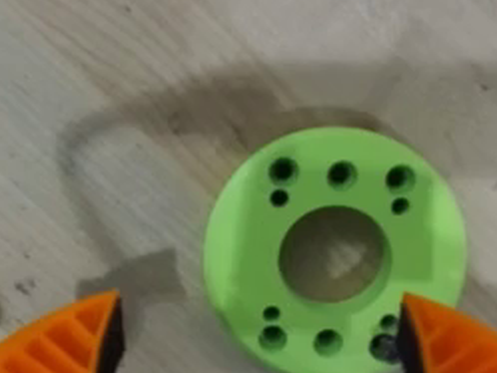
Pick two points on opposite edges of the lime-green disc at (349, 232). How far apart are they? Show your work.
Physical size ≈ 8.8 cm
Edges: (243, 346), (420, 157)
Size in the image = sqrt((420 - 243)^2 + (346 - 157)^2) = 259 px
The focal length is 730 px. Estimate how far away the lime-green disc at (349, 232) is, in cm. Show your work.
Depth = focal length * physical size / size in the image = 730 * 8.8 / 259 = 24.8 cm
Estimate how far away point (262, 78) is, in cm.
25.4
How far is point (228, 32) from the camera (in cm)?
25.0
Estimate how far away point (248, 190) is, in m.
0.244
